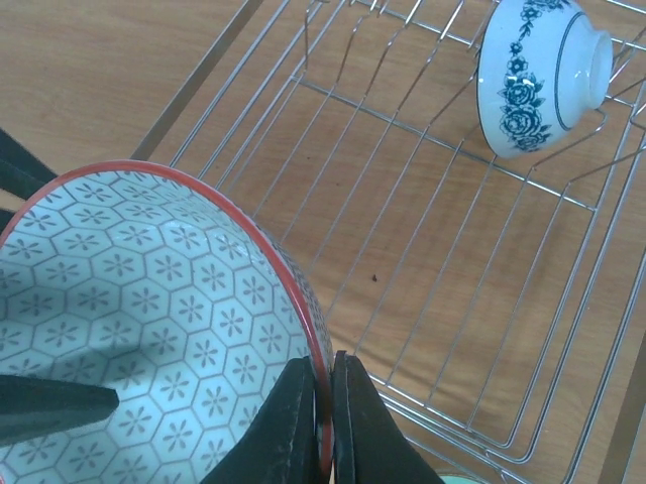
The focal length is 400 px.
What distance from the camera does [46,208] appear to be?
11.3 cm

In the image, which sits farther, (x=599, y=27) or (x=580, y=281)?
(x=599, y=27)

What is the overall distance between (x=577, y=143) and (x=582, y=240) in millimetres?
90

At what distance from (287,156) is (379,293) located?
148 mm

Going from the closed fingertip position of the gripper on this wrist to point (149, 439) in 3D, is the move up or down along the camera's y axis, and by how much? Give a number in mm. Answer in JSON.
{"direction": "down", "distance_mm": 35}

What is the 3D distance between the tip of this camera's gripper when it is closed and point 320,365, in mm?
15

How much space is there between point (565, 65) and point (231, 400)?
27.3cm

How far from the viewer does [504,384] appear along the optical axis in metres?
0.297

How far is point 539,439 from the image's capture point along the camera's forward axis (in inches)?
11.24

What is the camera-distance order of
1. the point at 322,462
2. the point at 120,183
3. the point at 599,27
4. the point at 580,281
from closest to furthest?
the point at 322,462 < the point at 120,183 < the point at 580,281 < the point at 599,27

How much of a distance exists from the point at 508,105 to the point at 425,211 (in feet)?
0.353

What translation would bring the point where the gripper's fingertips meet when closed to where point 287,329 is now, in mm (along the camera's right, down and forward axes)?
(-11, -6, 28)

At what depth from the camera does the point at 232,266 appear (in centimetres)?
13.1

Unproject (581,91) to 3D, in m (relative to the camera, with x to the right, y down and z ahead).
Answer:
(0.170, -0.096, 0.255)

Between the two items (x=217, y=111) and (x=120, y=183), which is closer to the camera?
(x=120, y=183)

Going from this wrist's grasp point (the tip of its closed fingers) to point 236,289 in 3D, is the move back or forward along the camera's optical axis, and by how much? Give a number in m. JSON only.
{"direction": "forward", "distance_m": 0.038}

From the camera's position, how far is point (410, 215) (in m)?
0.341

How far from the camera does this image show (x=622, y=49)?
38.0 cm

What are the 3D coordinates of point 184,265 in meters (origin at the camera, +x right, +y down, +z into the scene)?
(-0.047, 0.009, 0.137)

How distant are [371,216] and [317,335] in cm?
26.5

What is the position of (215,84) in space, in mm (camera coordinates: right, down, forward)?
(-103, -153, 389)

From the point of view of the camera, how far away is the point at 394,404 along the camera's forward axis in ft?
0.974

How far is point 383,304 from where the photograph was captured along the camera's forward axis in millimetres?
320

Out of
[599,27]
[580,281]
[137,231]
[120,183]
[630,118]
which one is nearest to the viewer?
[120,183]

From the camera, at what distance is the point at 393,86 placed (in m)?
0.380

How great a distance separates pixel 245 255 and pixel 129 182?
40 millimetres

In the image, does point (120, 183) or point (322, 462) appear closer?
point (322, 462)
